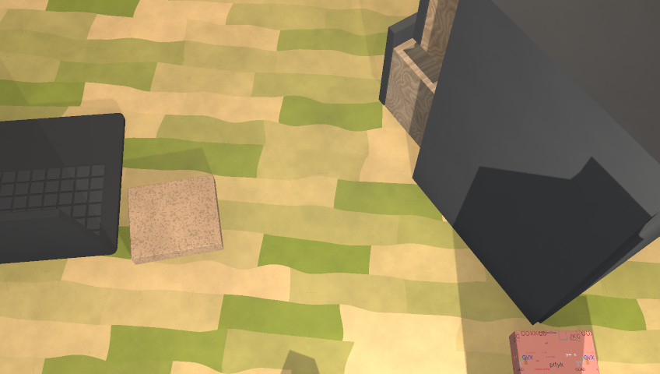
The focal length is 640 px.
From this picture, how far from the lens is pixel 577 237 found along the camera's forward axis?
584 millimetres

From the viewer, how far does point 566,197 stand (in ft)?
1.862

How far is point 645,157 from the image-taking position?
18.02 inches

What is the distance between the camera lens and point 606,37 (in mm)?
502

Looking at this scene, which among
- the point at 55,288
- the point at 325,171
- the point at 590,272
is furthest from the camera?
the point at 325,171

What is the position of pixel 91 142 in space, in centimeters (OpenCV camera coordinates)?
(-31.9, -6.0, 85.5)

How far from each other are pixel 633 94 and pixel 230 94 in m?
0.569

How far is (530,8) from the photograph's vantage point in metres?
0.515

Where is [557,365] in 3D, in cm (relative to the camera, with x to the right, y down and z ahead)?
(25.3, 19.9, 71.0)

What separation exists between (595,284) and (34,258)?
68.4 centimetres

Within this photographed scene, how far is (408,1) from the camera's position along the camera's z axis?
39.03 inches

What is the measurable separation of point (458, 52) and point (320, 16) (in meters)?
0.422

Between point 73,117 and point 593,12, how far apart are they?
669 millimetres

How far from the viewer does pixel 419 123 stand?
0.813 m

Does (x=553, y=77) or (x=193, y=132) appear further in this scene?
(x=193, y=132)

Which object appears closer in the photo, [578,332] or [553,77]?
[553,77]

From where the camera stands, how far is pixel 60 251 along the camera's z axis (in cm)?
74.9
